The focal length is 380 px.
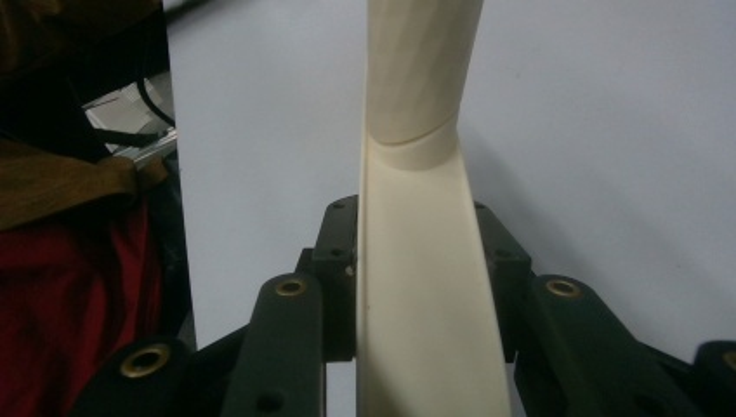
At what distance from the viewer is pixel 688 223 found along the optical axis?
7.03 inches

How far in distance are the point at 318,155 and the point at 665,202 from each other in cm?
20.4

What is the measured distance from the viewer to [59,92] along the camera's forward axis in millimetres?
481

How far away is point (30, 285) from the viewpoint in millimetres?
301

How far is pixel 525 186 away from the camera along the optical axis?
0.212 m

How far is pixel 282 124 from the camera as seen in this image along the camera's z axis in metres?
0.299

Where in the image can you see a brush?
[426,287]

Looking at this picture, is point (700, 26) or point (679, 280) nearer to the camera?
point (679, 280)

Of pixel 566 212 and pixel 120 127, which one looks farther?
pixel 120 127

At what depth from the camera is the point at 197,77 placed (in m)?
0.375

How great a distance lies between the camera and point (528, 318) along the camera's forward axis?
0.070 metres

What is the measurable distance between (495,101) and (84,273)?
1.175ft

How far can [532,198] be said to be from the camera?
207mm

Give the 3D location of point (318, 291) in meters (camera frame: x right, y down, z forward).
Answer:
(-0.009, 0.016, 0.072)

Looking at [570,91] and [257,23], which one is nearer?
[570,91]

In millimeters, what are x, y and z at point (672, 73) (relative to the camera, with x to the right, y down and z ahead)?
(185, -81, 227)

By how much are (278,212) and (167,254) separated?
0.175 metres

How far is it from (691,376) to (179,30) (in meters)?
0.529
